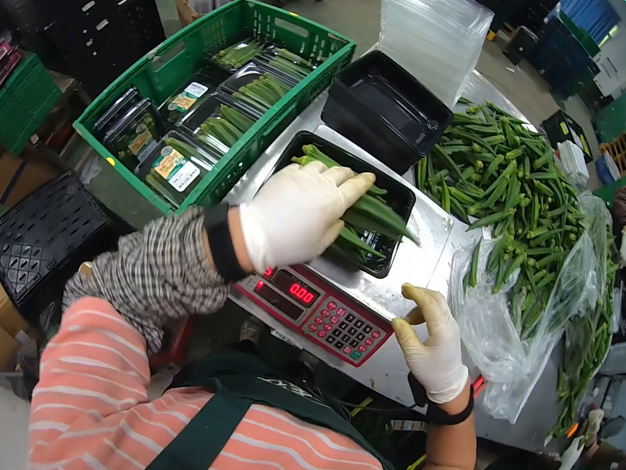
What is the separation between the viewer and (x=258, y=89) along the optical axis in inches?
22.22

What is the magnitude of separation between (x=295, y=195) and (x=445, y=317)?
199 millimetres

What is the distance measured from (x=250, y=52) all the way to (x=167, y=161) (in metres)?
0.405

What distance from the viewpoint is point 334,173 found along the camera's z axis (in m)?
0.240

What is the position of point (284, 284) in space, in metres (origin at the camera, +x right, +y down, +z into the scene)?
(-0.044, 0.076, 0.404)

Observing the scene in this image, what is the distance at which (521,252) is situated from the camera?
20.88 inches

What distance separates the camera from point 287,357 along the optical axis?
3.784 feet

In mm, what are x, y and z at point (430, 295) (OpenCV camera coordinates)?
(131, 67, 268)

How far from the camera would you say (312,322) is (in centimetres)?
40.8

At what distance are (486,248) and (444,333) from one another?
0.435 meters

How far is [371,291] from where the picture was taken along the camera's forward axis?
0.375 meters

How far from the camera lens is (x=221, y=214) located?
0.200 m

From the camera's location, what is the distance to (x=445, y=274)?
522 mm

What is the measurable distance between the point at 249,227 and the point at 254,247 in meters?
0.016

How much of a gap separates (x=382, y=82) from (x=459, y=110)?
379 mm

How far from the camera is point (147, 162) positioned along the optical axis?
19.02 inches

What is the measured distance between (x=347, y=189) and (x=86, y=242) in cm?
109.5

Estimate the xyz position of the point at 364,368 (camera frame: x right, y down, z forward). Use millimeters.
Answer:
(100, 253, 450)
